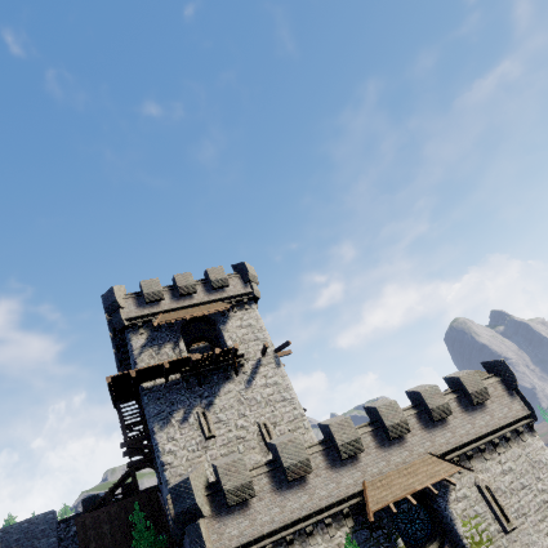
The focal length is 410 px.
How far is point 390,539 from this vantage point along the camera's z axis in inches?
728

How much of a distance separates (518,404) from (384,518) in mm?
11422

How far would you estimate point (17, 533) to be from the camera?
83.6 feet

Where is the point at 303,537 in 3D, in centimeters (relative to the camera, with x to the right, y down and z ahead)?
(132, 1206, 1781)

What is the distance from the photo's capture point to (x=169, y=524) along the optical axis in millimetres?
21370

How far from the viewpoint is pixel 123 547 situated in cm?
2645

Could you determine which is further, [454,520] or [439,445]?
[439,445]

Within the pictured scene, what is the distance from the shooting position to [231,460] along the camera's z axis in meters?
18.4

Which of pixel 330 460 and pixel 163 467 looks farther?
pixel 163 467

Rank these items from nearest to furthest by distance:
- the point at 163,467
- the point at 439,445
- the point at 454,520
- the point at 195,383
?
the point at 454,520 < the point at 439,445 < the point at 163,467 < the point at 195,383

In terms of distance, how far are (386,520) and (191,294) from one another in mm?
19515

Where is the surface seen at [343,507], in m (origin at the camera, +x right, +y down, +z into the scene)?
(3.25, 11.15, 18.65)

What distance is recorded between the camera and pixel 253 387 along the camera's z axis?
27.7m

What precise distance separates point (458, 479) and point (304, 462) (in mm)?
8606

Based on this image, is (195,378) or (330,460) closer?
(330,460)

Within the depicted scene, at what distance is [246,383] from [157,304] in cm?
867

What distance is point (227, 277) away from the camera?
105ft

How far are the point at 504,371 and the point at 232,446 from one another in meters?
17.5

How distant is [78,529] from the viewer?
2658 centimetres

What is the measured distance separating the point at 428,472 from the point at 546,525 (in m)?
6.88

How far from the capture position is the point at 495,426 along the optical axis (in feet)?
75.8

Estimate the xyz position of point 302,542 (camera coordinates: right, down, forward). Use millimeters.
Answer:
(1250, 12215, 17667)

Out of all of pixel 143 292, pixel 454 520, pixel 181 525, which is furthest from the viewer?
pixel 143 292
